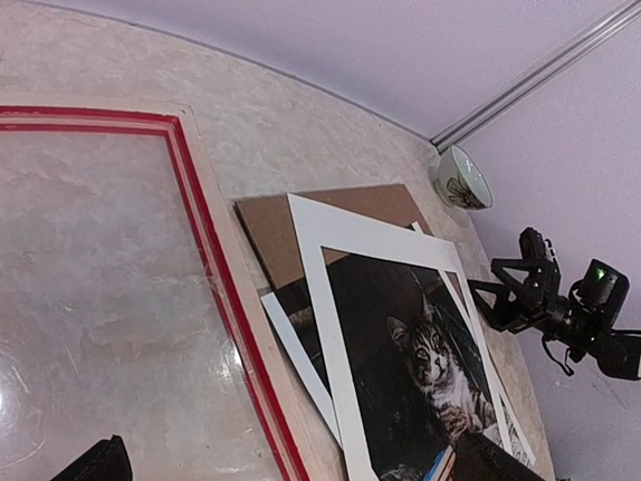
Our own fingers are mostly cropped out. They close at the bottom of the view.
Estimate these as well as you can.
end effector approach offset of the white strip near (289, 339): 17 cm.
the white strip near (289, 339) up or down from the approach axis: Down.
